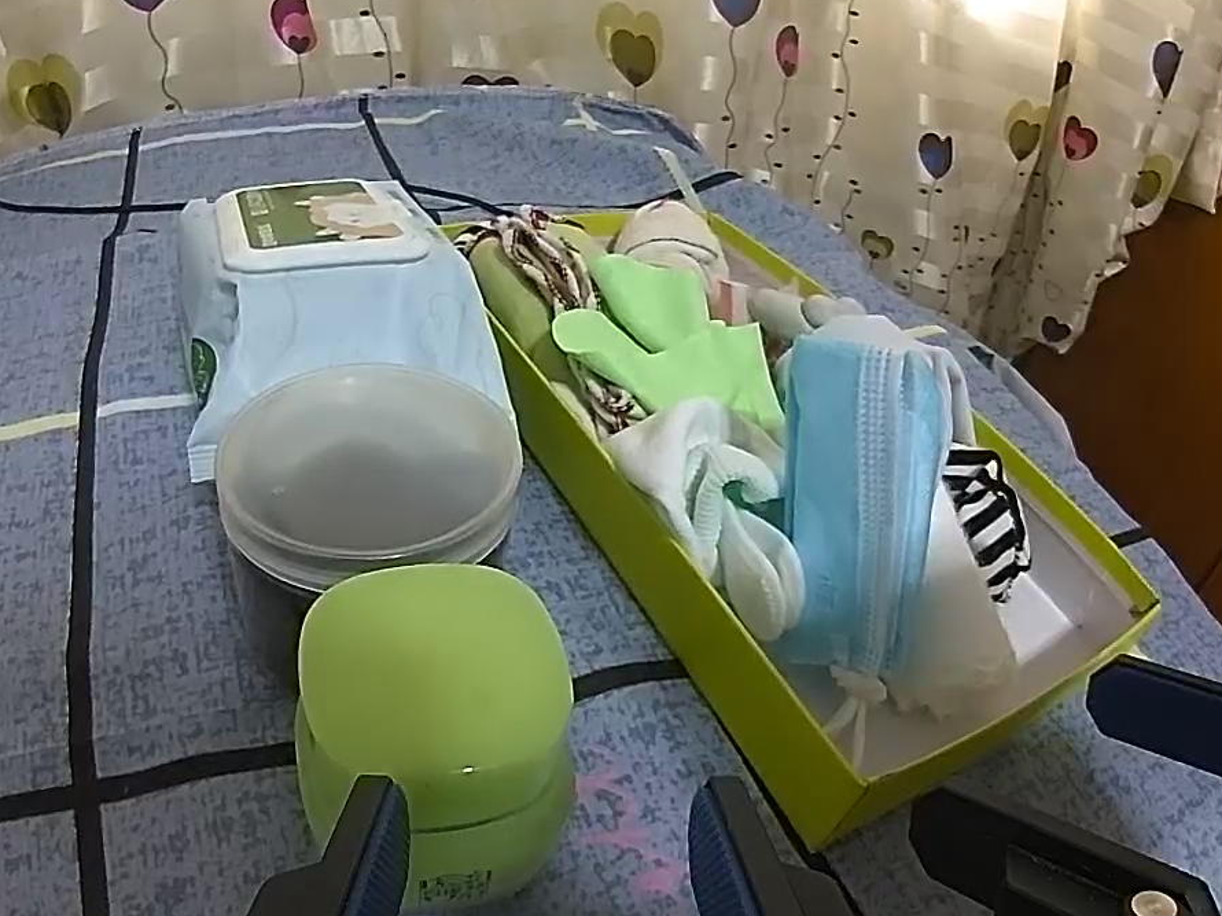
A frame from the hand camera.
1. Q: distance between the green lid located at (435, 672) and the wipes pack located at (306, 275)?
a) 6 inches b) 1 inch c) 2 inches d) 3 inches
a
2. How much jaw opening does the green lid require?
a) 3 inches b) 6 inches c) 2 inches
c
